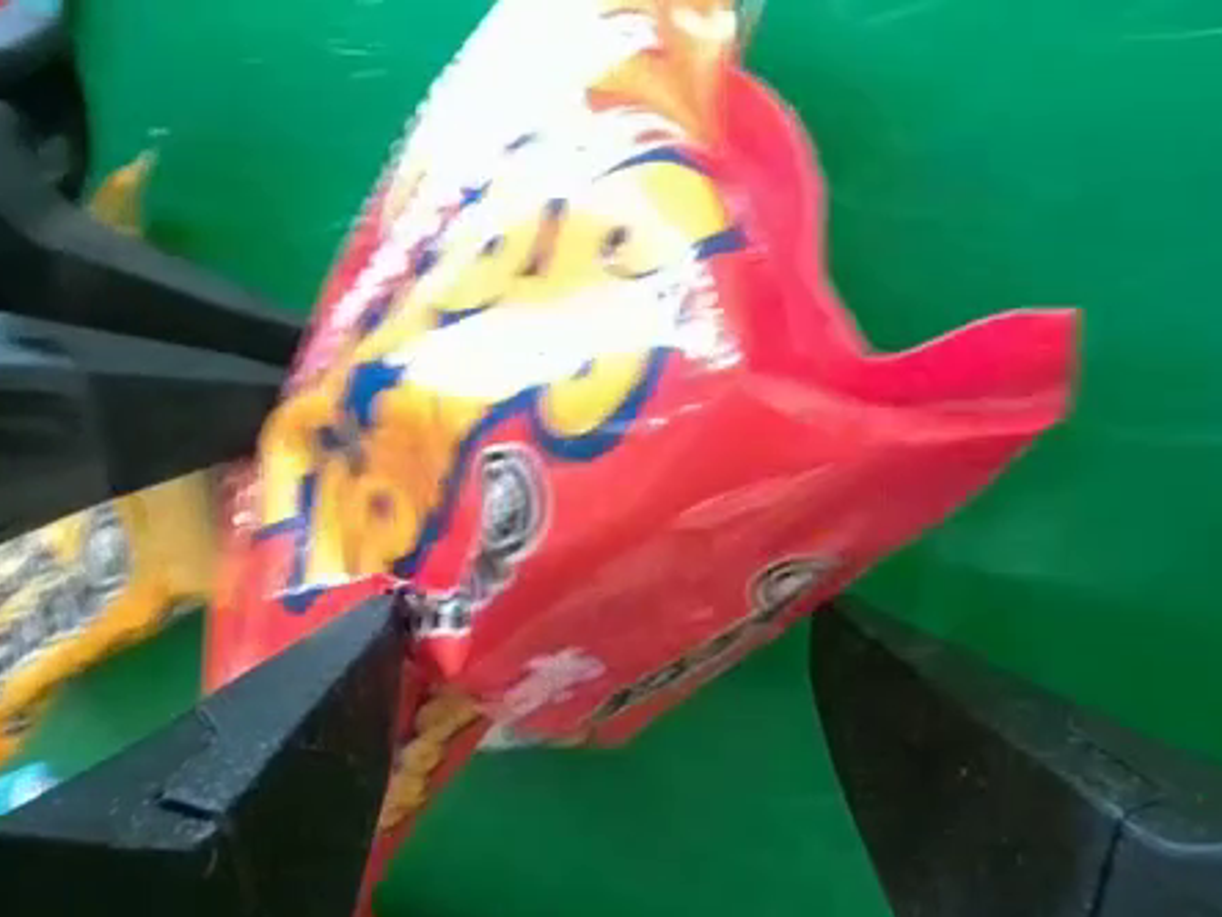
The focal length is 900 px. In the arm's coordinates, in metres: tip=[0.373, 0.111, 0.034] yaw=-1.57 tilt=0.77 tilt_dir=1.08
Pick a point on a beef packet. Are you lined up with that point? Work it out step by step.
Beef packet: at (606, 450)
Spot straight below the gripper: (631, 648)
Offset right in the image ≈ 0.011 m (measured in the arm's xy plane; from this camera angle, the point appears left of the landing spot)
Offset up in the image ≈ 0.023 m
Image right, in the arm's axes = (cos(yaw), sin(yaw)) = (cos(-1.57), sin(-1.57)) = (0.001, -1.000)
Image up, in the arm's axes = (-sin(yaw), cos(yaw)) = (1.000, 0.001)
Move = offset right * image right + offset up * image up = 0.011 * (0.001, -1.000) + 0.023 * (1.000, 0.001) = (0.023, -0.011) m
Goal = tip + move = (0.373, 0.111) + (0.023, -0.011) = (0.396, 0.100) m
Distance to move = sqrt(0.023^2 + (-0.011)^2) = 0.025 m
Lined up (within 0.02 m)? 0.025 >= 0.02, so no
